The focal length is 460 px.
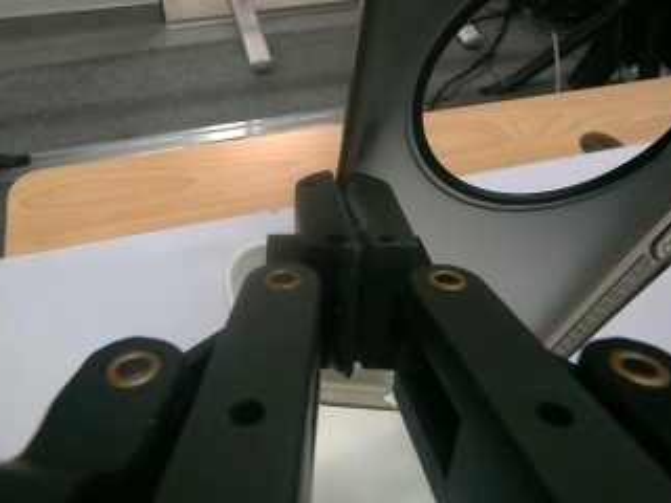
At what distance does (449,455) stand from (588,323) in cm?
12.5

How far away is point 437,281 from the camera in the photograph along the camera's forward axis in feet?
0.266

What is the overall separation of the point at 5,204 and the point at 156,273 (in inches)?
41.48

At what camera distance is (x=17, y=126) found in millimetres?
1189

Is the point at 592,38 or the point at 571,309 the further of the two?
the point at 592,38

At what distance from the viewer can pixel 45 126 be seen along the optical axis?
120.2cm

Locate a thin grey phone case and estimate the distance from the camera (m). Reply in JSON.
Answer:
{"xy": [535, 235], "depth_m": 0.147}

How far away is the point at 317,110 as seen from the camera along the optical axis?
54.46 inches

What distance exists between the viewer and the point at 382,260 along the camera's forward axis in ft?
0.285

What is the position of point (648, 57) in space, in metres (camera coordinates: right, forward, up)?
(0.889, 1.341, 0.552)

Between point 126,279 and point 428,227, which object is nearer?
point 428,227

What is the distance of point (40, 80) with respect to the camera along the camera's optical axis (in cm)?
128.9

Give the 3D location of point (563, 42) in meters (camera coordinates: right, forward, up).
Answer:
(0.688, 1.415, 0.634)

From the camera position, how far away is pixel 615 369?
6.5 cm

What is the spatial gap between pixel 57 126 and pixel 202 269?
3.852 feet

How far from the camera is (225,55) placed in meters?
1.461

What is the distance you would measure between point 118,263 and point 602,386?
31.1cm

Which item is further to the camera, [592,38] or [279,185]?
[592,38]
